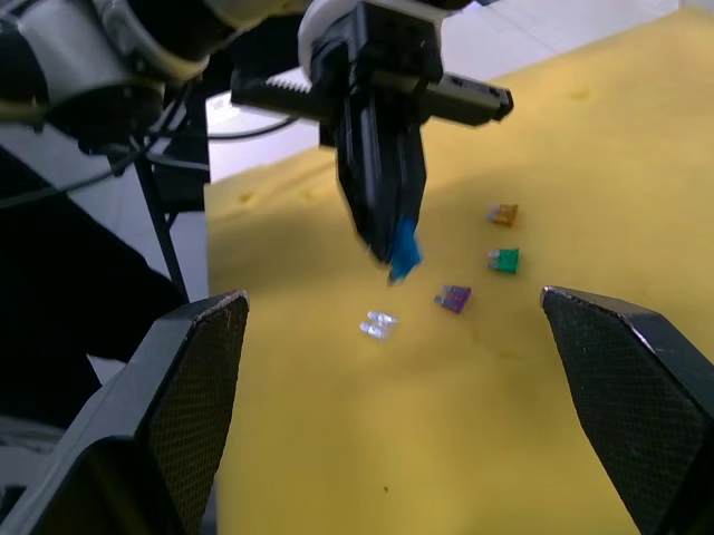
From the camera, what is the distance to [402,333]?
264 millimetres

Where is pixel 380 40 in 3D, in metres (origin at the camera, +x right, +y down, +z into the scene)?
(0.009, -0.092, 0.176)

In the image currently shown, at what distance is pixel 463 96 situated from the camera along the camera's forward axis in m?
0.200

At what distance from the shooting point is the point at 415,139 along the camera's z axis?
18.8 centimetres

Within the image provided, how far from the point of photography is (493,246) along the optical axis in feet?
0.934

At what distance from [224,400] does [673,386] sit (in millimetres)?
76

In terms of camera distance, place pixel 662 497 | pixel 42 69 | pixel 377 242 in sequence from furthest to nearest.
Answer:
pixel 42 69 > pixel 377 242 > pixel 662 497

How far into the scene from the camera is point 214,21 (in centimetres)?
23.1

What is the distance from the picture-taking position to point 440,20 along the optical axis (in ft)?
0.627

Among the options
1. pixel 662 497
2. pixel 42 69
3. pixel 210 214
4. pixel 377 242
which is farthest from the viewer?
pixel 210 214

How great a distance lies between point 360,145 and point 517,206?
6.44 inches

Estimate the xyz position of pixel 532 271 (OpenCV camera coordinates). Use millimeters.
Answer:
(106, 3, 267)

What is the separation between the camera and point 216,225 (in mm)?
380

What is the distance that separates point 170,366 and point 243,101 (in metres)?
0.151

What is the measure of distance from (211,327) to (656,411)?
7.4cm

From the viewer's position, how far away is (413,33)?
0.185m

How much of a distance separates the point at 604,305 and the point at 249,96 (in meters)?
0.160

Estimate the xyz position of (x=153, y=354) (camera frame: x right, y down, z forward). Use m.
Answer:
(-0.032, 0.014, 0.067)

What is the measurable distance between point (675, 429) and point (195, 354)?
0.073 meters

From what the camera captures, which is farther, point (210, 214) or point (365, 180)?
point (210, 214)

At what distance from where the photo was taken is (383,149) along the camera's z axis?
17.3 centimetres

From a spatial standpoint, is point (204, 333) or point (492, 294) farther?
point (492, 294)

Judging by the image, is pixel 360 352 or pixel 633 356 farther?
pixel 360 352
